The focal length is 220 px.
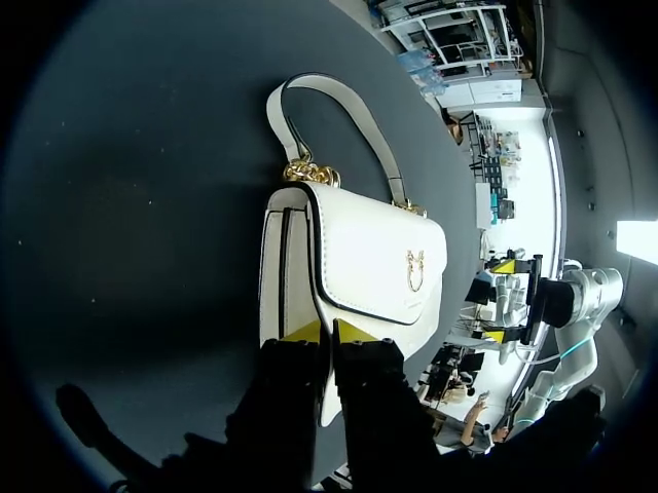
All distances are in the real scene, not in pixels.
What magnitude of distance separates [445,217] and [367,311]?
0.429 m

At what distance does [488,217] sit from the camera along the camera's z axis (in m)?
1.168

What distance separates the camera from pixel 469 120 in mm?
3734

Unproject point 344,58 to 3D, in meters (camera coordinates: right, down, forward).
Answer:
(0.018, -0.202, 0.171)

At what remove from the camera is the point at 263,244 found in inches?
4.74

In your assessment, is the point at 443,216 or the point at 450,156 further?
the point at 450,156

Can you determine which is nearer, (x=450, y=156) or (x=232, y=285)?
(x=232, y=285)

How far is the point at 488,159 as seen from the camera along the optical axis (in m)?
3.705

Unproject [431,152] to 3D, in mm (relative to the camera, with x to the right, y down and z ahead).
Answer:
(202, -181, 368)

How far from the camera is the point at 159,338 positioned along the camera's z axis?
8.0 centimetres

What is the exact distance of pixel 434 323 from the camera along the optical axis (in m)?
0.210

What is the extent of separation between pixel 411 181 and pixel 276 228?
0.241 metres

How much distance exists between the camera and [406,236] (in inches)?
5.62

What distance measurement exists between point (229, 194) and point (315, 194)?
5.1 cm

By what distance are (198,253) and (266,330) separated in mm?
59

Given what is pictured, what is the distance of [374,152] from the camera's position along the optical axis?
21.2 cm

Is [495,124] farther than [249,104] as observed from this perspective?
Yes
